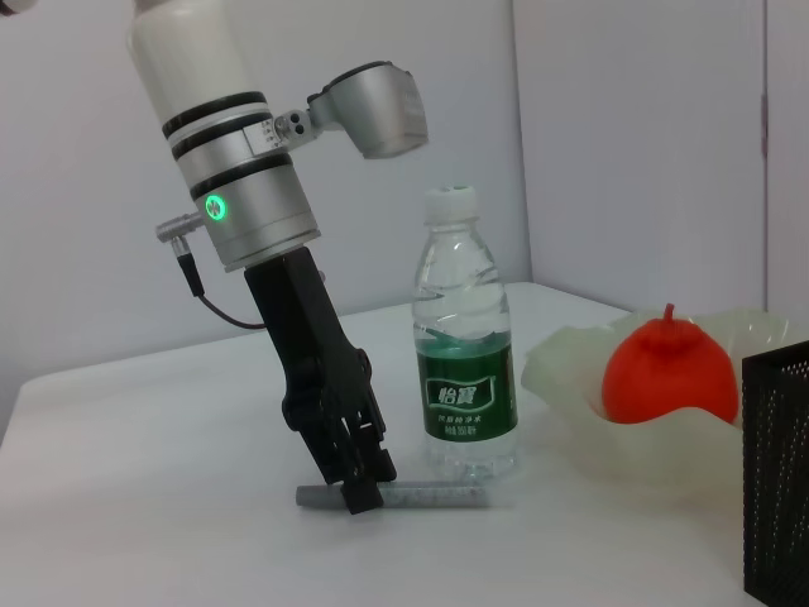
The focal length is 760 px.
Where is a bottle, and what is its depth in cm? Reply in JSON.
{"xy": [462, 321], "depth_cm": 44.5}
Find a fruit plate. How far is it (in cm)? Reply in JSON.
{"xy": [684, 449], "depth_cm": 40.7}
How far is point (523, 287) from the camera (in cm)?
97.3
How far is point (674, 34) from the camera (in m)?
0.669
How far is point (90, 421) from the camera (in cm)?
65.6
